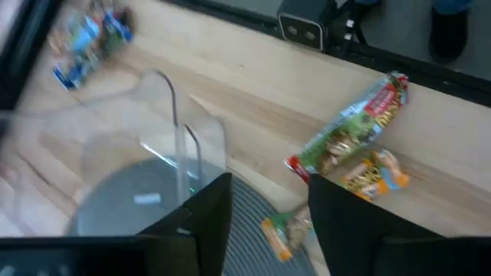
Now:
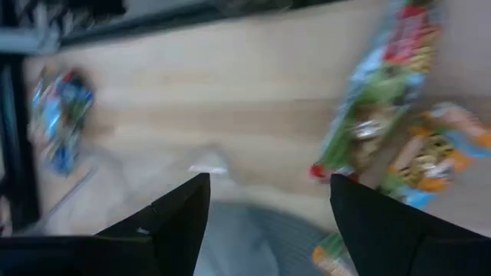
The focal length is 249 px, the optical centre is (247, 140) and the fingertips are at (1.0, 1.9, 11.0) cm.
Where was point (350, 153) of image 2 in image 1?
[320, 160]
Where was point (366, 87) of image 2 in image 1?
[348, 121]
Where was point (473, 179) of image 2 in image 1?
[385, 204]
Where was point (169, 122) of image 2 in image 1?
[190, 86]
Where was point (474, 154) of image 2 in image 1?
[390, 186]
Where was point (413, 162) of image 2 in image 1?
[356, 178]
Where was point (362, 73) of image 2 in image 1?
[348, 112]
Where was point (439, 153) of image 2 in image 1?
[372, 179]
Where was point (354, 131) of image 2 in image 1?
[329, 146]
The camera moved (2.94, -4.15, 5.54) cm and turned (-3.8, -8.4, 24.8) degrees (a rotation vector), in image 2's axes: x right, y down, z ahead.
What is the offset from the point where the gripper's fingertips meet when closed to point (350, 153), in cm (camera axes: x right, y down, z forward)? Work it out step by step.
Same point in image 1: (320, 160)
Lens distortion: small
Without the rotation = (320, 160) rotated by (3.8, 8.4, -24.8) degrees = (359, 102)
Shift in y = 102 − 153 = -51 px
Pixels from centre = 102 − 140 = -38 px
Depth = (focal length × move down − pixels from centre × move ahead) / shift = (249 × (-4.15) − (-38) × 5.54) / (-51) = (-1033.35 − (-210.52)) / (-51) = -822.83 / (-51) = 16.1 cm
Right of the camera = (x − centre x) × depth / focal length = (350 − 247) × 16.1 / 249 = 6.7 cm
Down from the camera = (y − centre y) × depth / focal length = (153 − 140) × 16.1 / 249 = 0.8 cm
Offset = (right, down, depth) − fingertips = (6.7, 0.8, 16.1) − (1.0, 1.9, 11.0) = (5.7, -1.1, 5.1) cm
Between the fingers? no
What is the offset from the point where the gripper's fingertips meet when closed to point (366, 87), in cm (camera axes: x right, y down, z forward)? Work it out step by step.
Same point in image 1: (348, 121)
Lens distortion: small
Without the rotation = (348, 121) rotated by (3.8, 8.4, -24.8) degrees = (371, 50)
Shift in y = 50 − 87 = -37 px
Pixels from centre = 50 − 140 = -90 px
Depth = (focal length × move down − pixels from centre × move ahead) / shift = (249 × (-4.15) − (-90) × 5.54) / (-37) = (-1033.35 − (-498.6)) / (-37) = -534.75 / (-37) = 14.5 cm
Right of the camera = (x − centre x) × depth / focal length = (366 − 247) × 14.5 / 249 = 6.9 cm
Down from the camera = (y − centre y) × depth / focal length = (87 − 140) × 14.5 / 249 = -3.1 cm
Offset = (right, down, depth) − fingertips = (6.9, -3.1, 14.5) − (1.0, 1.9, 11.0) = (5.9, -5.0, 3.5) cm
Between the fingers? no
